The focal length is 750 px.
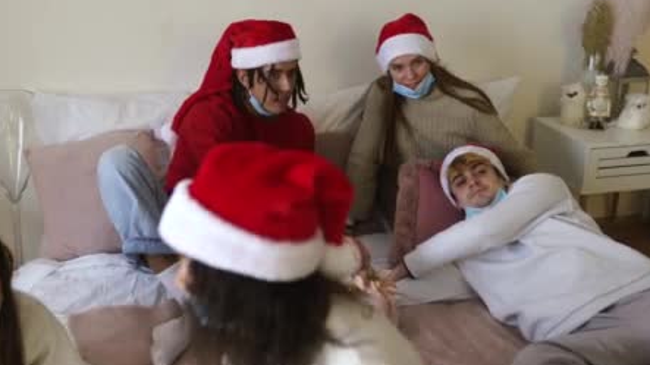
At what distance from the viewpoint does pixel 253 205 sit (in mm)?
1029

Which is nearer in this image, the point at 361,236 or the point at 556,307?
the point at 556,307

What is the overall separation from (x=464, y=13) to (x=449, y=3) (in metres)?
0.07

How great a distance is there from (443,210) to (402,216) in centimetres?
12

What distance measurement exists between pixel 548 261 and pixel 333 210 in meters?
1.02

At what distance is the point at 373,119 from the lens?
2.39m

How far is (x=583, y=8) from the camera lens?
112 inches

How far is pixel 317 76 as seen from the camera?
2614 mm

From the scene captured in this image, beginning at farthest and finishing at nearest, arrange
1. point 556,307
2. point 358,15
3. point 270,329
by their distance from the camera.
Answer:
point 358,15, point 556,307, point 270,329

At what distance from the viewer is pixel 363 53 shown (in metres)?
2.64

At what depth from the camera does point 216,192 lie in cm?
106

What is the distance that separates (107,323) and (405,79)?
1.16 metres

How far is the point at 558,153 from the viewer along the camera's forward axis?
2771 mm

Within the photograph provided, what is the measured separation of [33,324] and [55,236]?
0.75m

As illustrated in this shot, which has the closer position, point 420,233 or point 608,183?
point 420,233

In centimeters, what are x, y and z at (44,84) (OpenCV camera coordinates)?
(-89, -31, 235)

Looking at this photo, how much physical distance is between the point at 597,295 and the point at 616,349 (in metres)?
0.18

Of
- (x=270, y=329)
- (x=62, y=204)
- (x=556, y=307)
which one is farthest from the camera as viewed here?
(x=62, y=204)

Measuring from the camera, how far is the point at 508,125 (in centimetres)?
292

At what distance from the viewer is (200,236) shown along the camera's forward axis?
106 centimetres

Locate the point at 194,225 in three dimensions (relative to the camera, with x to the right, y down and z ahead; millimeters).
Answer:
(-186, 60, 1069)

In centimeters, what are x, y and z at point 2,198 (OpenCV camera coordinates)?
(-106, 5, 245)
